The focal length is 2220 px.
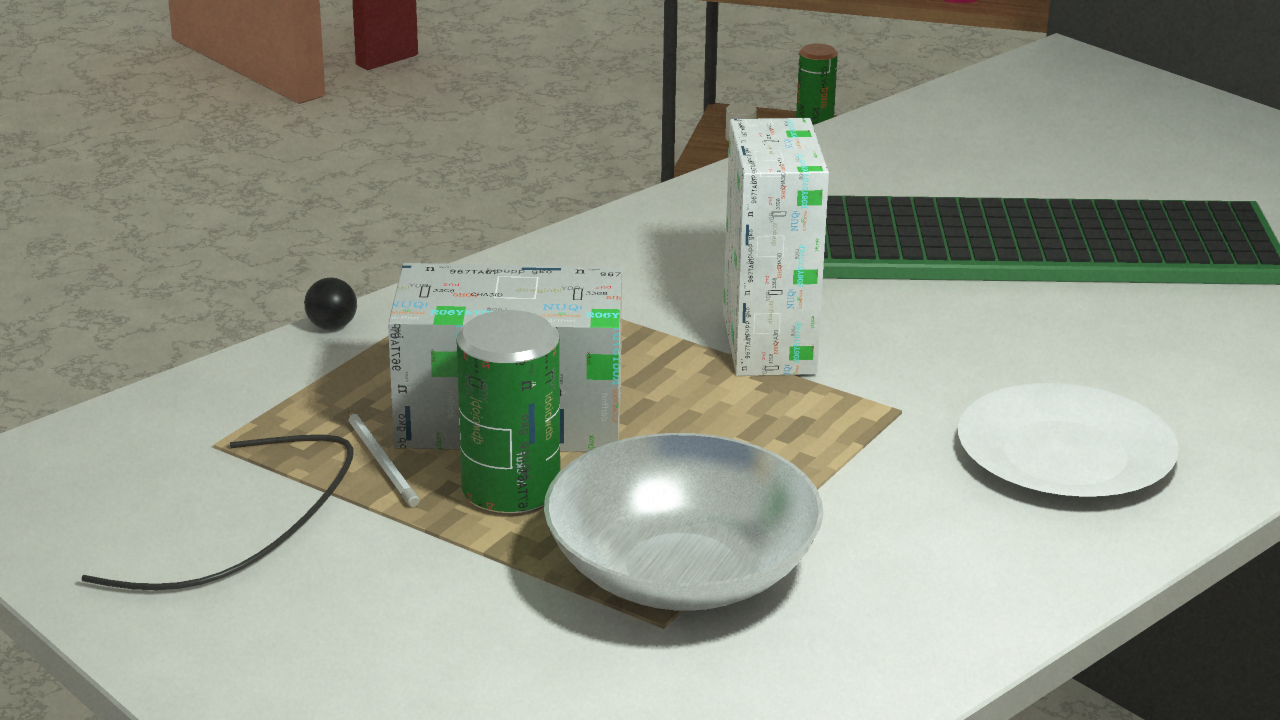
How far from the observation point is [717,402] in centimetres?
159.4

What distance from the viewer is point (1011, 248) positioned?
178.7 centimetres

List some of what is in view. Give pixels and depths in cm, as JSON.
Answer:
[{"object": "bowl", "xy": [683, 518], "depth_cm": 145.1}, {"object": "can", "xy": [508, 410], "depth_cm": 142.0}]

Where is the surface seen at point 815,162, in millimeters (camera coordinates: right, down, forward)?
(123, -139, 1564)

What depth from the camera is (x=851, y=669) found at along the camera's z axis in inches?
52.28

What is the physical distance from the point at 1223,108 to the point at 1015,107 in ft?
0.642

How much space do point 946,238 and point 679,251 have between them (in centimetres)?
21.6

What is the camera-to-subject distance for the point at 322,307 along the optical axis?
5.455 ft

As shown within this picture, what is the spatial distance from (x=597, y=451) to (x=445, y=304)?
0.516 feet

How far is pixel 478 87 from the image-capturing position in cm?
404.7

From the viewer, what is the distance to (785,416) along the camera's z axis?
62.14 inches

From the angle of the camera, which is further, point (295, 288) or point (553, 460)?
point (295, 288)

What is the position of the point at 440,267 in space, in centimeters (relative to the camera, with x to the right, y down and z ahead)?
(-14.0, -6.5, 155.7)

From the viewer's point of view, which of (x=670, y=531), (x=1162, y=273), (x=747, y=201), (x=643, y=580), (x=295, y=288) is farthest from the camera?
(x=295, y=288)

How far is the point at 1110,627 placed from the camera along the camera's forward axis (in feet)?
4.510

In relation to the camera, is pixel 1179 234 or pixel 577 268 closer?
pixel 577 268

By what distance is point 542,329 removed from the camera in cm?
143.2

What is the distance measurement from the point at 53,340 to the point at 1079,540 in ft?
6.862
